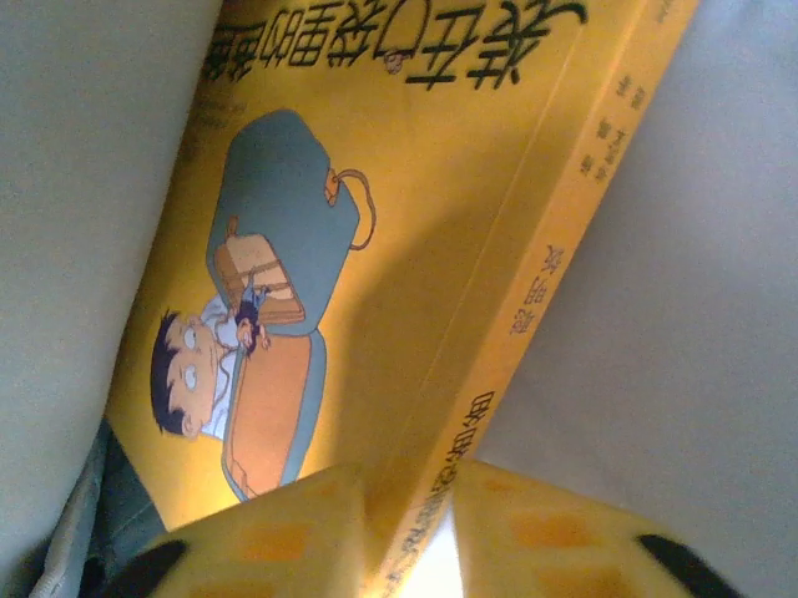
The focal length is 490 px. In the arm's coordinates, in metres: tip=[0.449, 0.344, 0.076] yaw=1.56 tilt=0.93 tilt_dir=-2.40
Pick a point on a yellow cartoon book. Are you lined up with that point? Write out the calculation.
Yellow cartoon book: pixel (412, 212)
Spot straight below the gripper: (408, 483)
Error right in the image: about 0.006 m
Error up in the image: about 0.051 m
Image right, in the arm's axes = (cos(yaw), sin(yaw)) = (cos(1.56), sin(1.56)) = (0.011, 1.000)
Image up, in the arm's axes = (-sin(yaw), cos(yaw)) = (-1.000, 0.011)
Move = error right * image right + error up * image up = 0.006 * (0.011, 1.000) + 0.051 * (-1.000, 0.011) = (-0.051, 0.007) m
Target = tip + move = (0.449, 0.344) + (-0.051, 0.007) = (0.398, 0.351) m
Length of the move = sqrt((-0.051)^2 + 0.007^2) = 0.051 m
Lined up (within 0.02 m)? 0.051 >= 0.02, so no
